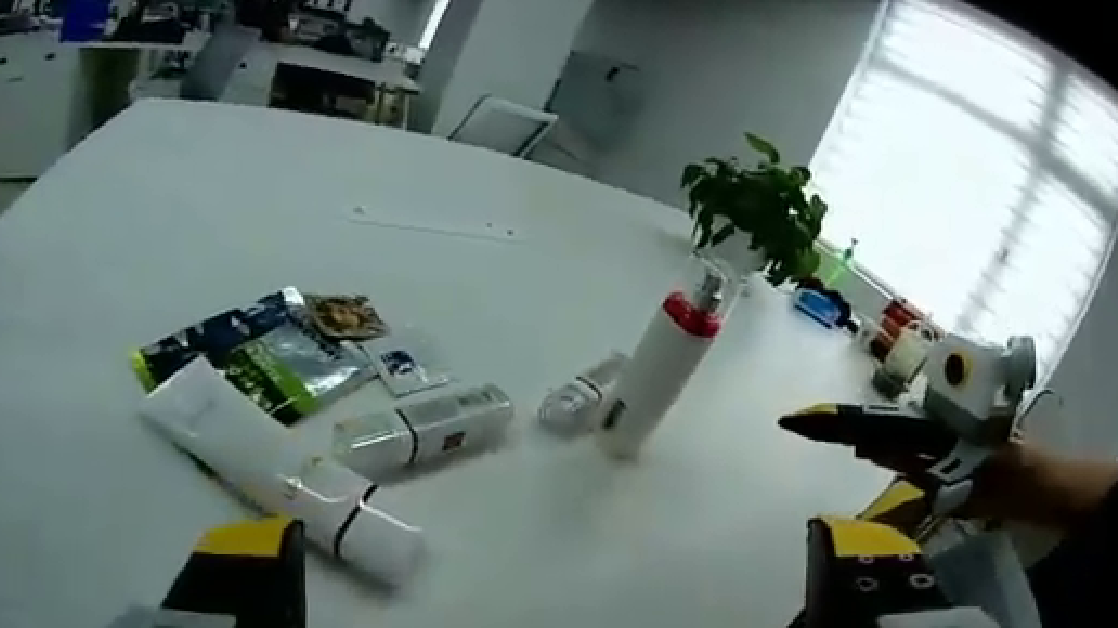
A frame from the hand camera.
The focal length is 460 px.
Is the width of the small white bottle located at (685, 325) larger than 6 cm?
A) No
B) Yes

A

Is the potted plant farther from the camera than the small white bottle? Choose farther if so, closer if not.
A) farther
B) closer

A

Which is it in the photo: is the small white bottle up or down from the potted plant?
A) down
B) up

A

